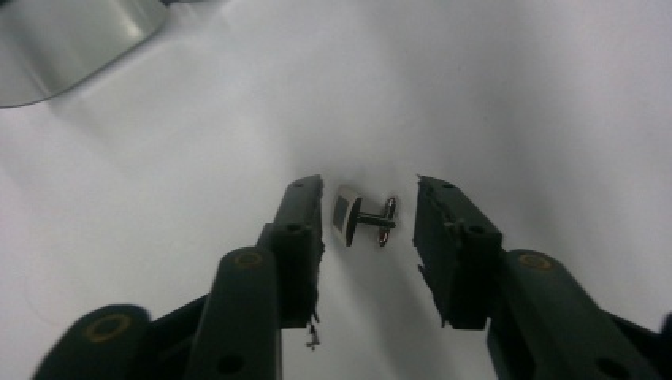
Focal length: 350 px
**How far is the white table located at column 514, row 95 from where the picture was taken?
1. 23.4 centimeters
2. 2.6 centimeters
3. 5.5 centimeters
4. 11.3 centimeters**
4

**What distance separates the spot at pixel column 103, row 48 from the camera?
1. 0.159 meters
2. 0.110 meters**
2

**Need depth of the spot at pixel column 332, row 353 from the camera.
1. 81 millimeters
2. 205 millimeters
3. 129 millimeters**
3

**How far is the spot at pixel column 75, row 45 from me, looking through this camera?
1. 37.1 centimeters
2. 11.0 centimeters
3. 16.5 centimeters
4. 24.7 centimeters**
2

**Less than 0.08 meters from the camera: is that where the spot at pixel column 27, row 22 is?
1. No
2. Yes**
1

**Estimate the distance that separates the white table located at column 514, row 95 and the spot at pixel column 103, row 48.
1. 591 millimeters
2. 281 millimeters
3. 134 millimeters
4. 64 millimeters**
3

